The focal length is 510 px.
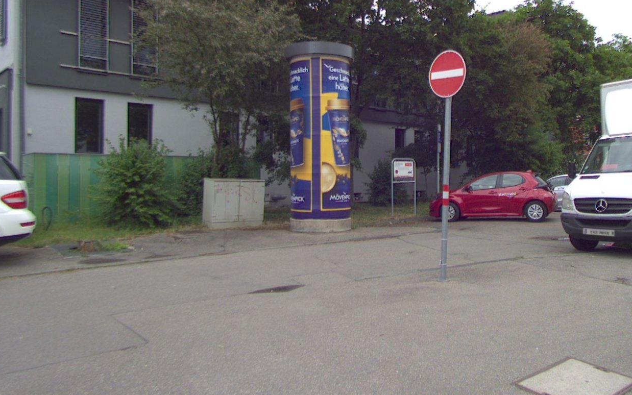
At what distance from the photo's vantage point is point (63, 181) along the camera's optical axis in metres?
13.2

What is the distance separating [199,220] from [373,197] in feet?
28.7

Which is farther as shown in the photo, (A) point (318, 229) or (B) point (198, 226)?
(B) point (198, 226)

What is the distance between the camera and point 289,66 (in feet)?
40.5

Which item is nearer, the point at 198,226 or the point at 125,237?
the point at 125,237

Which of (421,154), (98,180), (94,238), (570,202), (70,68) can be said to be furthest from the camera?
(421,154)

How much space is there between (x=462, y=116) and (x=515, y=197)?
7500 millimetres

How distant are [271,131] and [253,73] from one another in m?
3.53

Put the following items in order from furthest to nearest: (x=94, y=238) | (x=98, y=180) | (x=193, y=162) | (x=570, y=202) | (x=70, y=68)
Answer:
(x=70, y=68) → (x=193, y=162) → (x=98, y=180) → (x=94, y=238) → (x=570, y=202)

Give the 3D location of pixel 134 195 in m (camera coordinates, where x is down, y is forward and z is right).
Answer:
(-0.07, 11.93, -4.04)

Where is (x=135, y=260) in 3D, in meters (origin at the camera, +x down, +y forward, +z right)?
(0.97, 8.68, -2.90)

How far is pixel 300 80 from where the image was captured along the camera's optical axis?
1144cm

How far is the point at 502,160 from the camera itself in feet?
71.6

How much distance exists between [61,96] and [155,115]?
275 centimetres

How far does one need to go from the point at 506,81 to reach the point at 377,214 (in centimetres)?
703

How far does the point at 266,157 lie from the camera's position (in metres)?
16.5

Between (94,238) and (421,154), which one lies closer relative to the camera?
(94,238)

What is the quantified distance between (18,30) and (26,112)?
218 centimetres

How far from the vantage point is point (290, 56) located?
1180cm

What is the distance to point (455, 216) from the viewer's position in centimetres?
1515

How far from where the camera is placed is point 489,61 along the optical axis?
60.1 ft

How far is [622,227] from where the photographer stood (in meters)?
7.92

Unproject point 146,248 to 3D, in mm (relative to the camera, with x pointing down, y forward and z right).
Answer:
(894, 9943, -3124)
